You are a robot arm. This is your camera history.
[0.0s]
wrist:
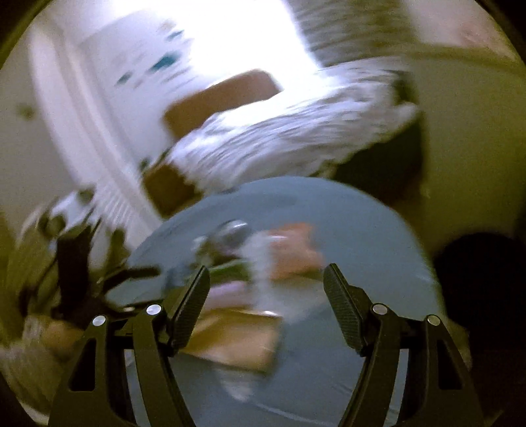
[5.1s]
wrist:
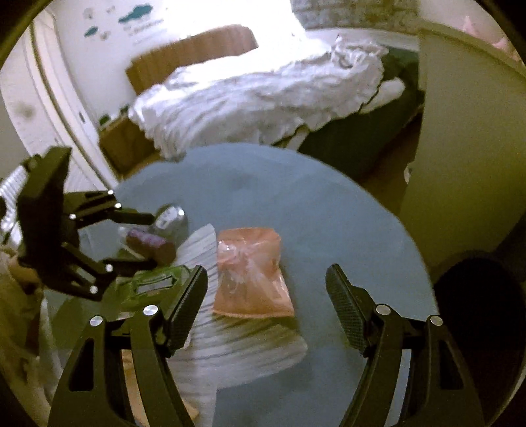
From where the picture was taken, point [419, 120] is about 101cm away.
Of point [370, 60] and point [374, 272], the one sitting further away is point [370, 60].
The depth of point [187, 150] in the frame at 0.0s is 174cm.
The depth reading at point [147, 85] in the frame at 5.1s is 149cm.
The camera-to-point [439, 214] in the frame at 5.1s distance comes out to 43cm.
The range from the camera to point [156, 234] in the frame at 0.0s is 43cm.
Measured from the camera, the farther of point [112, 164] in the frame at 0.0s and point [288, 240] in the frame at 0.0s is point [112, 164] in the frame at 0.0s.
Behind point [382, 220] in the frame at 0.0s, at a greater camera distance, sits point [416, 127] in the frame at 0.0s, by 59cm.
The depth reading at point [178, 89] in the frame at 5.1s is 135cm.
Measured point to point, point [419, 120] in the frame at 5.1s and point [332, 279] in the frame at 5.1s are 158cm apart.
